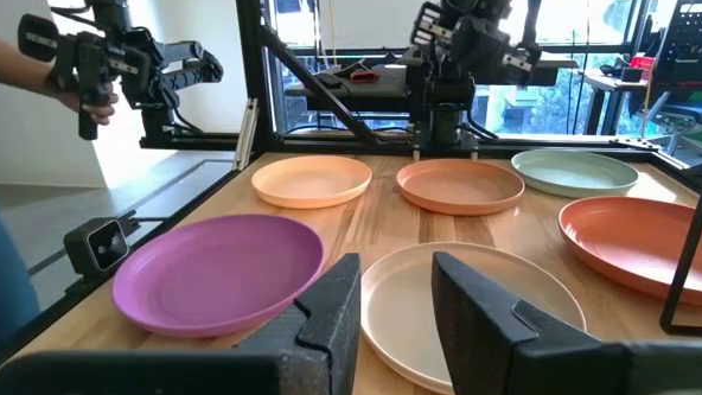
The camera is separated from point (248, 317) by 305 mm.
The estimated depth of point (51, 223) from the camera is 2392 mm.
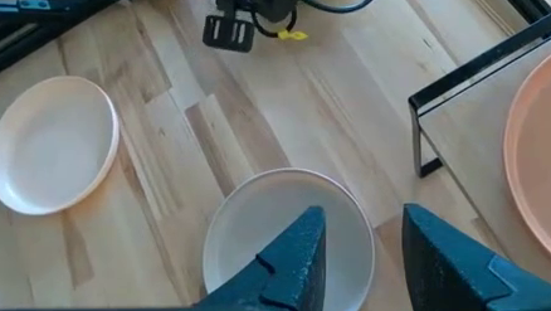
The camera is separated from point (484, 61) by 261 mm.
The estimated depth of point (25, 24) from the camera is 647 mm.
